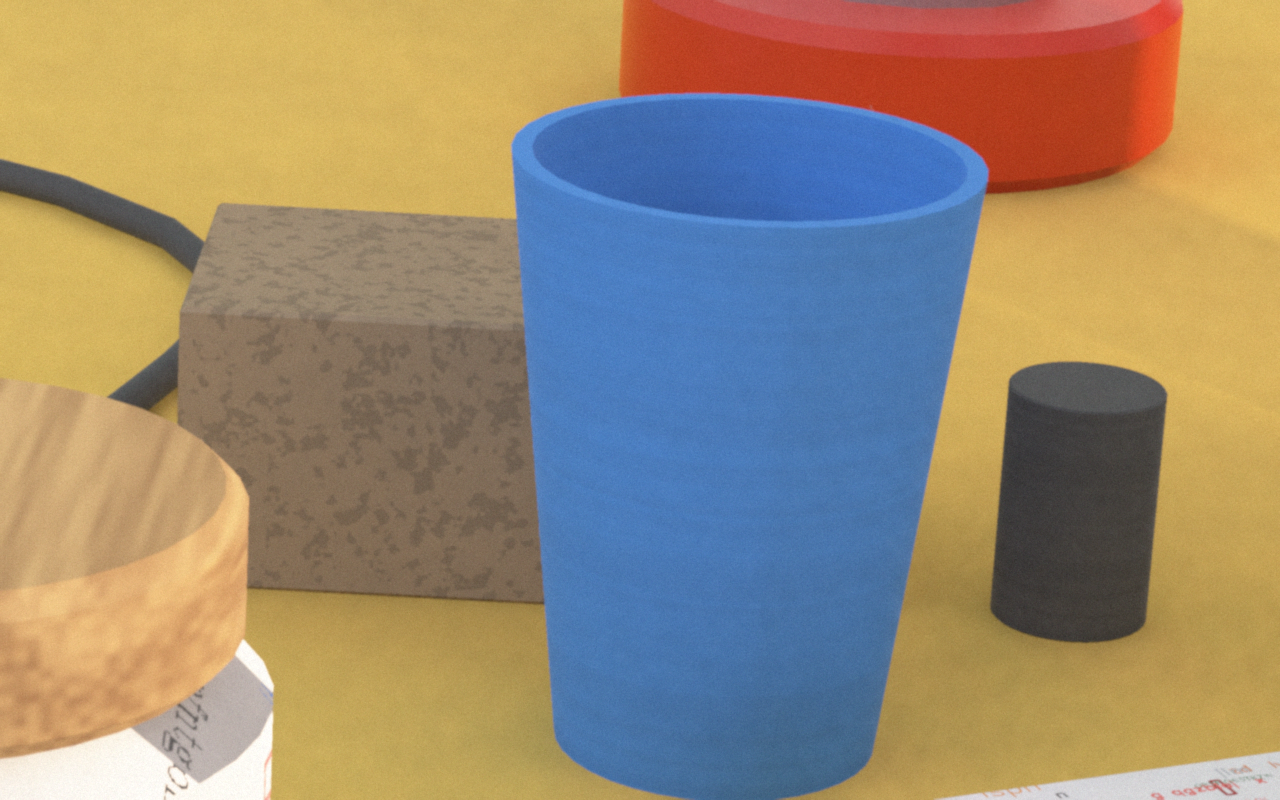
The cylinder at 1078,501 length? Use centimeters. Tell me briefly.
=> Maybe 4.5 cm.
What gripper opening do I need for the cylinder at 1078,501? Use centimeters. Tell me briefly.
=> Around 2.5 cm, I'd say.
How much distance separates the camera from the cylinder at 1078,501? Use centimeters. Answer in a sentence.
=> That's 72.2 cm.
